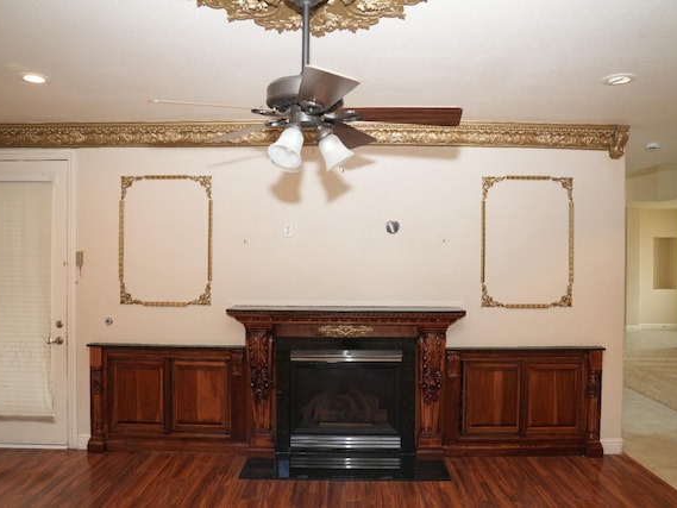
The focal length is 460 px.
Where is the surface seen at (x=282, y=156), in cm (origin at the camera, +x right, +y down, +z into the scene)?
(-21, -37, 178)

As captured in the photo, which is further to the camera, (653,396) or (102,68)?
(653,396)

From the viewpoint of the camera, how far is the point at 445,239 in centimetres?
364

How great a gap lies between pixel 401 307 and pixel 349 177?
1.10 metres

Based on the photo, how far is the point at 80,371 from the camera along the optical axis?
376 centimetres

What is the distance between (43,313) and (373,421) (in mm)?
2773

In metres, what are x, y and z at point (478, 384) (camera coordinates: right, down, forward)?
(1.09, 1.02, 3.59)

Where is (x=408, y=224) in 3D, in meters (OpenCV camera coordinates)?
(0.56, -0.24, 3.65)

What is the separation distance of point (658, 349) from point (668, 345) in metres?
0.43

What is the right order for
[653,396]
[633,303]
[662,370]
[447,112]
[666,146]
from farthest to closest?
[633,303] → [662,370] → [653,396] → [666,146] → [447,112]

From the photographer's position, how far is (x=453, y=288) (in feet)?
12.0

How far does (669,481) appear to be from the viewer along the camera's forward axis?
3207 mm

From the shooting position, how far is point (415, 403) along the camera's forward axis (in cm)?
355

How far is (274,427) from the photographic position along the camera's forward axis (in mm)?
3560

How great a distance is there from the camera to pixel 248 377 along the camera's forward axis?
359 cm

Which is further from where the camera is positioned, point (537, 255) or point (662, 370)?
point (662, 370)

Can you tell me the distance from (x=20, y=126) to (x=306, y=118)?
3169 mm

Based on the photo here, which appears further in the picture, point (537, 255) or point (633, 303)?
point (633, 303)

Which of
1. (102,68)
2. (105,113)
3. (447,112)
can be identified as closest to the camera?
(447,112)

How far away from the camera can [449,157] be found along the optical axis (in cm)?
365

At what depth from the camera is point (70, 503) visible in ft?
9.65

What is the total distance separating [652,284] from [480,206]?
325 inches

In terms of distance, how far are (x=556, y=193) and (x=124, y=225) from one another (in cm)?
345
